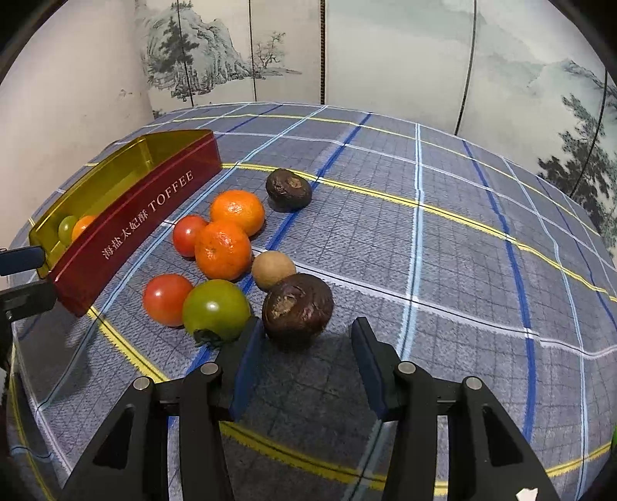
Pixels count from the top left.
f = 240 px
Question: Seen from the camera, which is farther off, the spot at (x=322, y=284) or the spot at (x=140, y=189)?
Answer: The spot at (x=140, y=189)

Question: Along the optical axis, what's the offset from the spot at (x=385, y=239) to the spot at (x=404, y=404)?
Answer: -117 millimetres

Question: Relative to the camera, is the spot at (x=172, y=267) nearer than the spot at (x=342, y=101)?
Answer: Yes

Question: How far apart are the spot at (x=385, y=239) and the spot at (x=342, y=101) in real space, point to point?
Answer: 774 millimetres

